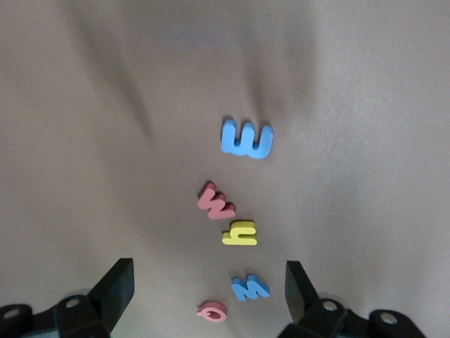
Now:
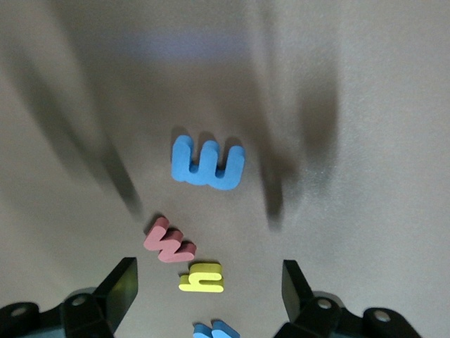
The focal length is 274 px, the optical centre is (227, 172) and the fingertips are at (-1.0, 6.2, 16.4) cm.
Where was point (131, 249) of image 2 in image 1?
[187, 210]
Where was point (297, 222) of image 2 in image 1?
[313, 184]
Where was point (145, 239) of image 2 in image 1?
[199, 200]
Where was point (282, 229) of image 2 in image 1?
[301, 191]
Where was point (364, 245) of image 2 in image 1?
[368, 203]
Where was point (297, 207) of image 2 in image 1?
[313, 172]
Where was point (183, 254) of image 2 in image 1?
[227, 212]
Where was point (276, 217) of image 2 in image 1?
[297, 181]
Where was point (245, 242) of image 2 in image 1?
[274, 203]
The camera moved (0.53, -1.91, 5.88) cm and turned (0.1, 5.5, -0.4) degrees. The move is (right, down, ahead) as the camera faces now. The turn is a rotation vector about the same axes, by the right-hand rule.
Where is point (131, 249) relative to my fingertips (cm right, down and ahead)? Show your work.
In image 1: (187, 210)
Lens distortion: small
Corrected for the turn = (187, 210) rotated by (-0.1, -5.5, 0.4) degrees = (159, 211)
Shift in y = 211 − 249 = -38 px
Pixels from centre = 211 − 172 = 39 px
Depth = (focal length × move down − pixels from centre × move ahead) ÷ shift = (274 × (-1.91) − 39 × 5.88) ÷ (-38) = (-523.34 − 229.32) ÷ (-38) = -752.66 ÷ (-38) = 19.8 cm
Right of the camera = (x − centre x) × depth ÷ focal length = (131 − 227) × 19.8 ÷ 274 = -6.9 cm
Down from the camera = (y − centre y) × depth ÷ focal length = (249 − 172) × 19.8 ÷ 274 = 5.6 cm
From the fingertips = (right, down, depth) − fingertips = (-6.9, 5.6, 19.8) − (-1.0, 6.2, 16.4) = (-5.9, -0.6, 3.4) cm
Between the fingers? no
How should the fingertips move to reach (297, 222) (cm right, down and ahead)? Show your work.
In image 1: (313, 184)
Lens distortion: small
Corrected for the turn = (313, 184) rotated by (-0.1, -5.5, 0.4) degrees = (285, 185)
Shift in y = 185 − 222 = -37 px
Pixels from centre = 185 − 172 = 13 px
Depth = (focal length × move down − pixels from centre × move ahead) ÷ shift = (274 × (-1.91) − 13 × 5.88) ÷ (-37) = (-523.34 − 76.44) ÷ (-37) = -599.78 ÷ (-37) = 16.2 cm
Right of the camera = (x − centre x) × depth ÷ focal length = (297 − 227) × 16.2 ÷ 274 = 4.1 cm
Down from the camera = (y − centre y) × depth ÷ focal length = (222 − 172) × 16.2 ÷ 274 = 3.0 cm
From the fingertips = (right, down, depth) − fingertips = (4.1, 3.0, 16.2) − (-1.0, 6.2, 16.4) = (5.1, -3.2, -0.2) cm
Between the fingers? no
